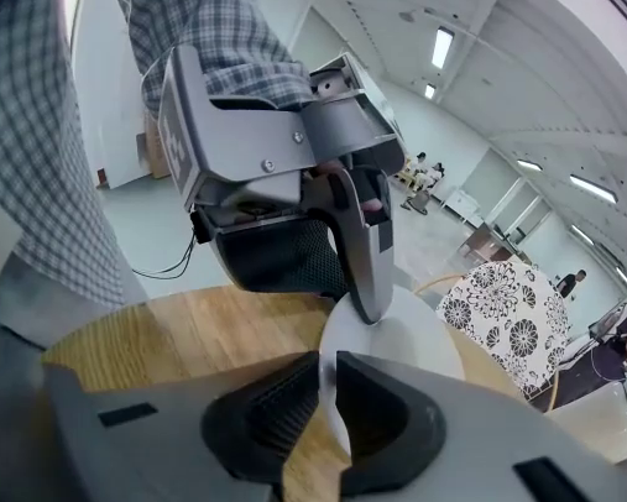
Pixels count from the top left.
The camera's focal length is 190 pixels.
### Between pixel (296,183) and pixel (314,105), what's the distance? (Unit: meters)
Close to 0.051 meters.

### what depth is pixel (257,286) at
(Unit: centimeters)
Roughly 12.2 centimeters.

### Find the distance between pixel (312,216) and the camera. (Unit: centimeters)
It's roughly 12.9 centimeters from the lens.

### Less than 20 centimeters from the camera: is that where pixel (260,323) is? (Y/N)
Y.

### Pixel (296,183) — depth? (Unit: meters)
Approximately 0.100 meters.

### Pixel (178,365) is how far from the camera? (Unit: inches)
It's 3.4 inches away.

